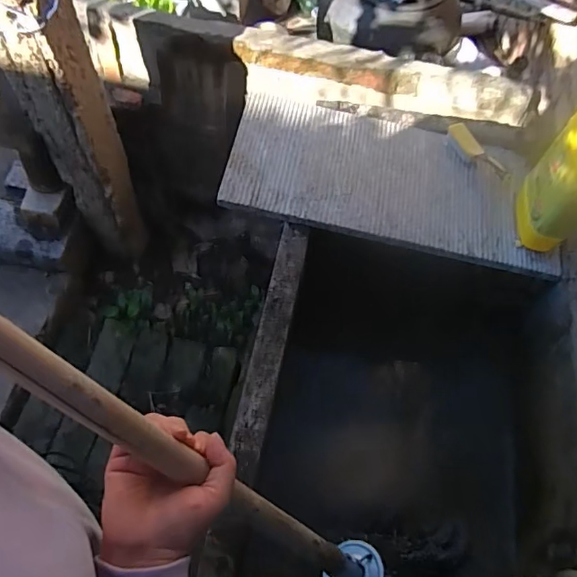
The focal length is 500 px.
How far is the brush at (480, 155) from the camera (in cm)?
91.6
